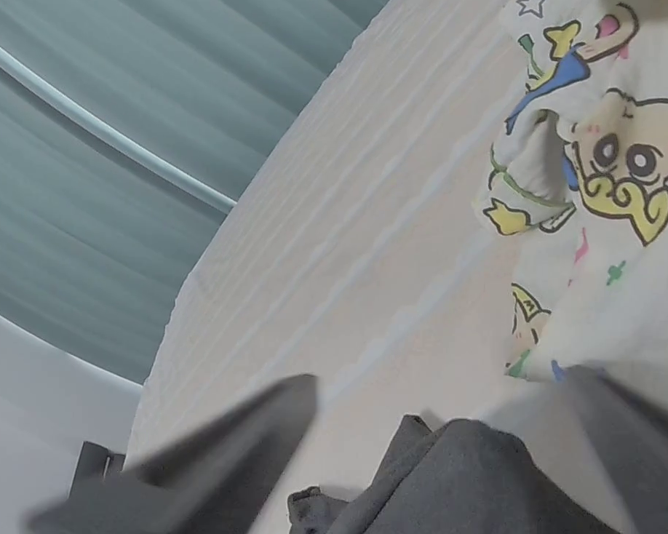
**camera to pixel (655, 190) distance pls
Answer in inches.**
2.7

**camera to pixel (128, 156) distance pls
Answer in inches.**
55.0

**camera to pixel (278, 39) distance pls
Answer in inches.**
44.8

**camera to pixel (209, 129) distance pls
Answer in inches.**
53.2

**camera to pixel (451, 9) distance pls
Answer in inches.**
14.4

